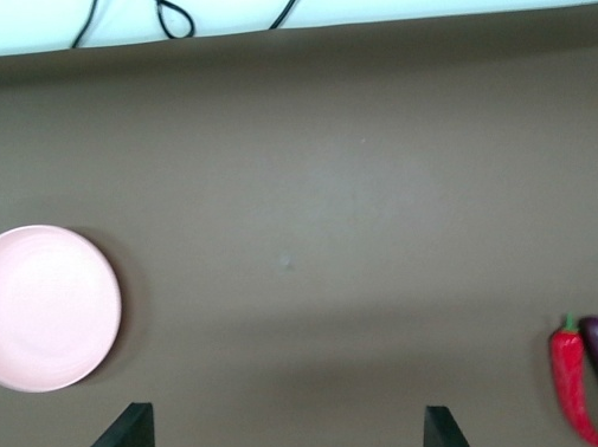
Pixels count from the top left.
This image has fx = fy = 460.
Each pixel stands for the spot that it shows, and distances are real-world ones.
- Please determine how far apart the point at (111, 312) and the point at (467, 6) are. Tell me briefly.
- It comes to 0.571 m.
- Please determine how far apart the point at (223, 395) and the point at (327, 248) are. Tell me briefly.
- It comes to 0.220 m.
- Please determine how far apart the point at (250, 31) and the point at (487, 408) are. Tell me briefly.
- It comes to 0.542 m.
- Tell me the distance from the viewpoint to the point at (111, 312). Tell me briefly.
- 0.561 m, roughly.
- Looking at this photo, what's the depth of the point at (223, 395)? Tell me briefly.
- It's 0.556 m away.
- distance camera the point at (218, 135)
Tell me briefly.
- Somewhere near 0.573 m.
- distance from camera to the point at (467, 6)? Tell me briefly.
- Roughly 0.559 m from the viewpoint.
